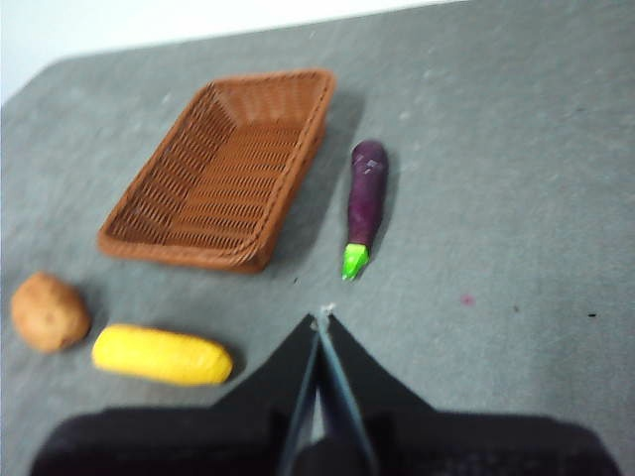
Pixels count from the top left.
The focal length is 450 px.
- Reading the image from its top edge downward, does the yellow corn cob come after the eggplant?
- Yes
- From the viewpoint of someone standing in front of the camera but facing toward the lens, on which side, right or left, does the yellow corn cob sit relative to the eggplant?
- Right
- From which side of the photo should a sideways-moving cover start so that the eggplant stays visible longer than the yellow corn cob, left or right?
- Left
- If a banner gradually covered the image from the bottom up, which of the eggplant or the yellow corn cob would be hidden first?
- The yellow corn cob
